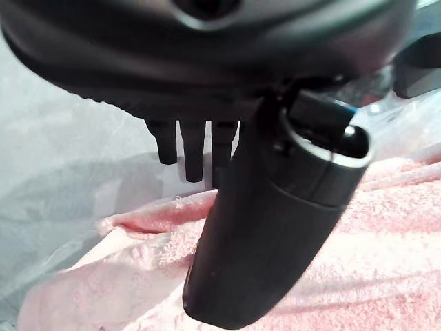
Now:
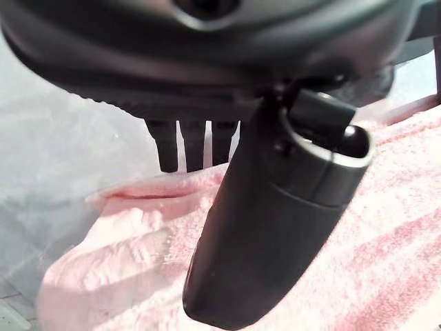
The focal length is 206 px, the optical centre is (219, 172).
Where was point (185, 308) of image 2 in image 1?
on the gripper
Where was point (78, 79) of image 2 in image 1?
on the gripper
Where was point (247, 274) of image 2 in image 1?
on the gripper
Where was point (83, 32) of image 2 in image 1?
on the gripper
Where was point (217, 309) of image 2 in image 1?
on the gripper
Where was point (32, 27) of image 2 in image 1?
on the gripper
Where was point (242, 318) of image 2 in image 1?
on the gripper
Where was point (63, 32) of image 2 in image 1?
on the gripper
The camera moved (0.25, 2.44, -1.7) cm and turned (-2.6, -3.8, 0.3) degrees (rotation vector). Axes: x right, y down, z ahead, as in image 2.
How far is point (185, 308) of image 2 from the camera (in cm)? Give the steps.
In image 1: it moves with the camera, so can't triangulate
Depth by eye ≈ 7.0 cm
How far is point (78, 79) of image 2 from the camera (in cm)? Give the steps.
In image 1: it moves with the camera, so can't triangulate
Depth by eye ≈ 5.1 cm
